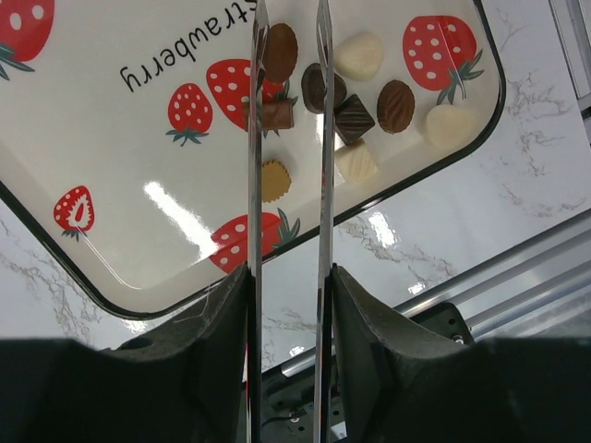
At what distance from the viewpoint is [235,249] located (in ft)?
0.972

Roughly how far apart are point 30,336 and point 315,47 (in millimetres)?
350

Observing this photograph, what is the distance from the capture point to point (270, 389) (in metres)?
0.352

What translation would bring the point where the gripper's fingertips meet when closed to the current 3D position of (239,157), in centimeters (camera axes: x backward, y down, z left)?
(-12.3, -7.0, 3.9)

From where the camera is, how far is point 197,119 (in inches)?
10.29

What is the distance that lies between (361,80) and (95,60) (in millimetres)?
183

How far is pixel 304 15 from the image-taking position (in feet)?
0.785

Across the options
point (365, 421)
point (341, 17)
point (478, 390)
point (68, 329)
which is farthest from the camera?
point (68, 329)

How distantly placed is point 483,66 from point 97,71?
266 millimetres

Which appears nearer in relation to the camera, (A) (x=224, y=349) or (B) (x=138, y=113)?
(A) (x=224, y=349)

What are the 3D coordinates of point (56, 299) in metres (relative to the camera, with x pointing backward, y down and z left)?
(-0.315, 0.068, 0.209)

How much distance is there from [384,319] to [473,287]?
0.898 ft

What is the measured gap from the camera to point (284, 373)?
35.2 cm

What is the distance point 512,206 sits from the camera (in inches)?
11.64

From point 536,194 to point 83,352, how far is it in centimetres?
33.9

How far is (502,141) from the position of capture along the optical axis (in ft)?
0.907

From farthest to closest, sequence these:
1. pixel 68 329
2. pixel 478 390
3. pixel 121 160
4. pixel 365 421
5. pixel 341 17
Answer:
pixel 68 329
pixel 121 160
pixel 341 17
pixel 365 421
pixel 478 390

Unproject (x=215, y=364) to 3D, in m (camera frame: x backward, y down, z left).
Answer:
(-0.079, 0.031, 0.017)

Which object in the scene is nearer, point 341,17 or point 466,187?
point 341,17

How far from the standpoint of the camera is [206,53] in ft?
0.808

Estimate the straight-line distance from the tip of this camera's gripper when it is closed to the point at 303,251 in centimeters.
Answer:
15.6

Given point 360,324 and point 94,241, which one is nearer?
point 360,324

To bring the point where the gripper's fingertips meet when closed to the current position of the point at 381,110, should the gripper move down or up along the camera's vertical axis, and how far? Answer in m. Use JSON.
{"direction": "up", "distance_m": 0.099}

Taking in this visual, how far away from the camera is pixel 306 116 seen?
26.3 centimetres

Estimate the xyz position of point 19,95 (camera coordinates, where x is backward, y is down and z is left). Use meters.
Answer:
(-0.252, -0.089, 0.193)

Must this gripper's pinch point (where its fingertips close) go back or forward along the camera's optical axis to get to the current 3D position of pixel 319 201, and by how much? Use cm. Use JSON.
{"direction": "forward", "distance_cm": 13.5}

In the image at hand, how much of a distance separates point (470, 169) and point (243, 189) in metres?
0.179
